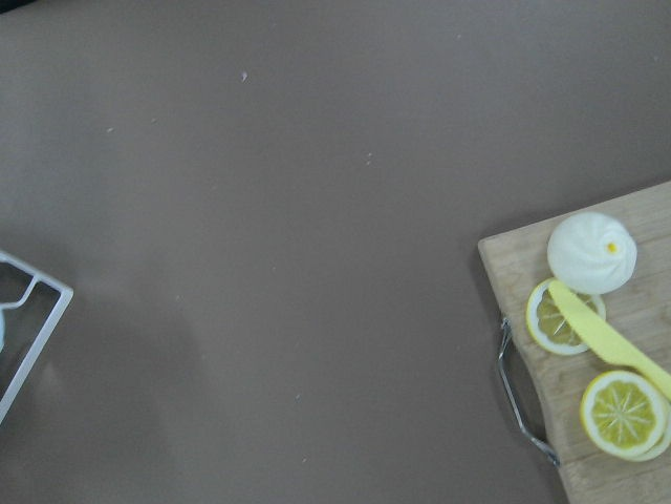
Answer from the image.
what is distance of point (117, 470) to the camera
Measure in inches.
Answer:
~14.5 inches
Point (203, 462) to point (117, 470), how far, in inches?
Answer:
~2.6 inches
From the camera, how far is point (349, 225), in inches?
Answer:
~15.3 inches
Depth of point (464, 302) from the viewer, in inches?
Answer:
~15.0 inches
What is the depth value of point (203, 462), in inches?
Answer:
~14.5 inches
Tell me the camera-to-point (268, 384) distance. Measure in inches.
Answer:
~14.8 inches
